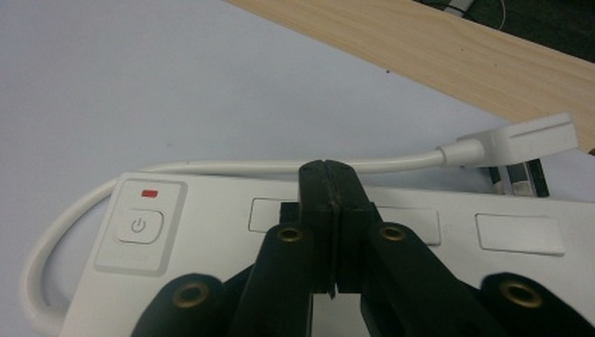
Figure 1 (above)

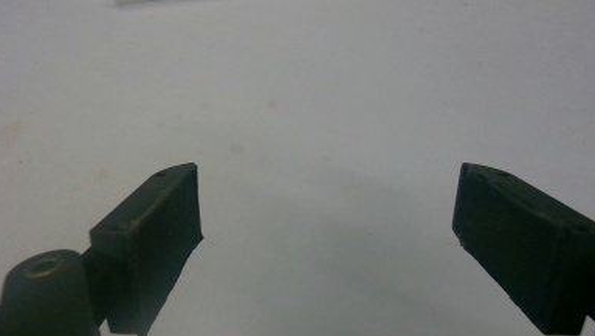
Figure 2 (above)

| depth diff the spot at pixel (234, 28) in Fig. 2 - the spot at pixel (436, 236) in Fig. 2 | 4 inches |
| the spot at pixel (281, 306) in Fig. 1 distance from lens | 2 inches |
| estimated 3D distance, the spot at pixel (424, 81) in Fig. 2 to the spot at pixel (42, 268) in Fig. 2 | 9 inches |
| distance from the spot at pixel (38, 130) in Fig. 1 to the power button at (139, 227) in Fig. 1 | 5 inches |
